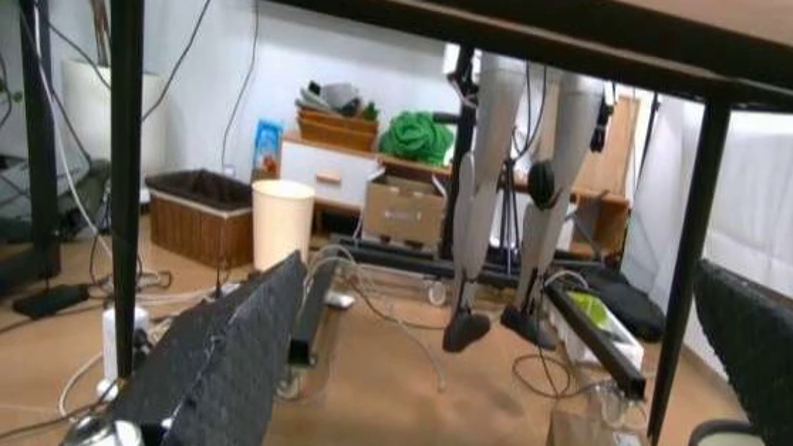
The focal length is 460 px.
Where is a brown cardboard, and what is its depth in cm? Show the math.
Position in the image: (404, 210)
Edge pixels: (366, 203), (443, 216)
Size in pixels = √((443 - 366)² + (216 - 203)²) = 78 px
True size ≈ 36.3 cm
Depth = focal length · true size / size in pixels = 460 · 36.3 / 78 = 214.1 cm
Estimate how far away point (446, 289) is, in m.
2.032
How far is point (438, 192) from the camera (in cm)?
222.9
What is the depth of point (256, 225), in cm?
185.3
